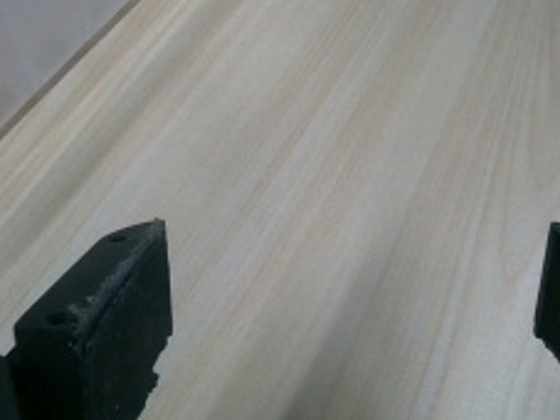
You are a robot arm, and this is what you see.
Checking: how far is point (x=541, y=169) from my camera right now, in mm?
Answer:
181 millimetres.
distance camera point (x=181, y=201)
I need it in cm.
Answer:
16.2 centimetres.
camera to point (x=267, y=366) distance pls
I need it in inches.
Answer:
5.6 inches.
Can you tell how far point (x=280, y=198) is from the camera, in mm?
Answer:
165 millimetres.
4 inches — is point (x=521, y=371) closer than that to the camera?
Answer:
No.
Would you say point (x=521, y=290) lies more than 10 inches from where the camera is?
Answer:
No.
